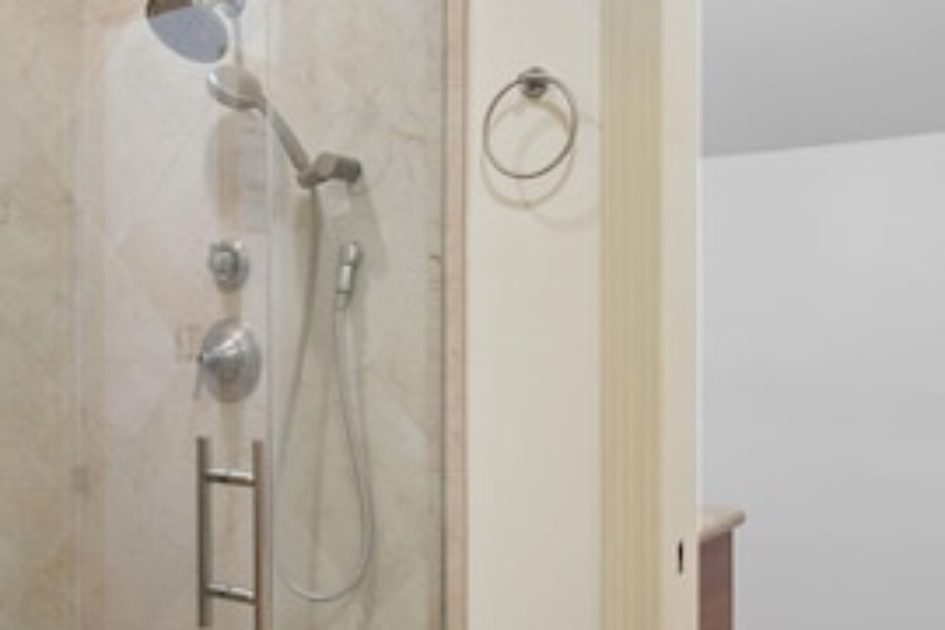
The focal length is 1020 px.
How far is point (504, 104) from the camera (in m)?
1.63
